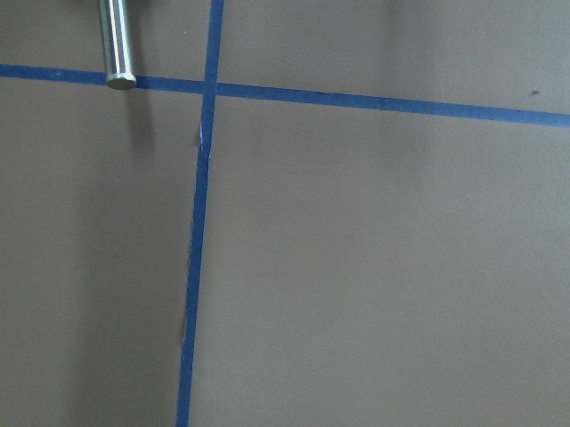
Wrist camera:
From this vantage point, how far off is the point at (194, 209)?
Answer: about 32.7 centimeters
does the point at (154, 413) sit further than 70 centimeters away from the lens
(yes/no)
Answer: no
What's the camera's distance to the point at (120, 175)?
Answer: about 32.5 centimeters
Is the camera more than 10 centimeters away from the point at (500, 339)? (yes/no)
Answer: yes
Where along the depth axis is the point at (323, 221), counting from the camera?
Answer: about 33.0 centimeters
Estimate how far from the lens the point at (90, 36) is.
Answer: about 32.2 centimeters
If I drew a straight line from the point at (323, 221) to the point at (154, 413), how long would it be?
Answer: about 20.5 centimeters
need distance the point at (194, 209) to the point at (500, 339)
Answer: about 27.0 centimeters
